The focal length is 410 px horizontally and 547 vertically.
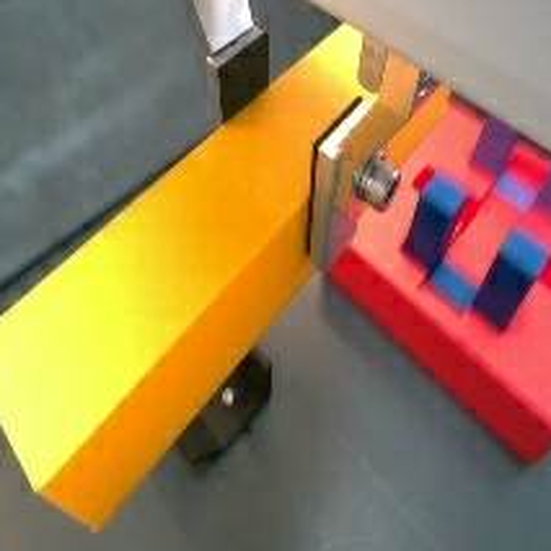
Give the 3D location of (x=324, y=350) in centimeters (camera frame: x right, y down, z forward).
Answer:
(4.8, 5.5, 39.7)

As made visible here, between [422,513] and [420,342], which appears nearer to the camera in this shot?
[422,513]

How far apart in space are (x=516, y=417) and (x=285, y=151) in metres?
0.288

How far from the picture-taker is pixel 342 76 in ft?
0.564

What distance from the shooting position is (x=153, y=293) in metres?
0.118

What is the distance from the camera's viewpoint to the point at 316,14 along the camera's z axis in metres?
0.645

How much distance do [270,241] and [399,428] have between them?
27.7 centimetres

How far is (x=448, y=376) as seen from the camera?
1.204 feet

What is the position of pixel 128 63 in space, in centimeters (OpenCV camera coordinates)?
(-18.4, -19.8, 49.7)

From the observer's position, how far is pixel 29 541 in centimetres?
30.9

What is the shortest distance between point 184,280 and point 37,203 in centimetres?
40.7

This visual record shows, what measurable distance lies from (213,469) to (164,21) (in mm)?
424

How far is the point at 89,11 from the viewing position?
1.567 ft

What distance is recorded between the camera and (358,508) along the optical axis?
32.7 cm

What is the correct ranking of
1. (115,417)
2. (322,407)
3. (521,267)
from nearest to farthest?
(115,417) → (521,267) → (322,407)

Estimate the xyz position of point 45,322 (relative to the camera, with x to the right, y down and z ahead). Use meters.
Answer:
(-0.066, 0.010, 0.112)

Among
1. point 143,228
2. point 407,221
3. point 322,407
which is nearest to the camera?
point 143,228

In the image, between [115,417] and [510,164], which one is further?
[510,164]

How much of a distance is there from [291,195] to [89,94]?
0.429 m

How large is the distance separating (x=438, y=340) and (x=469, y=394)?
0.045 metres

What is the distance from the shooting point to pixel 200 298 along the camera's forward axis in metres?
0.118

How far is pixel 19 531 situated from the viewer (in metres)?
0.312

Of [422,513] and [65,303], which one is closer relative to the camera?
[65,303]
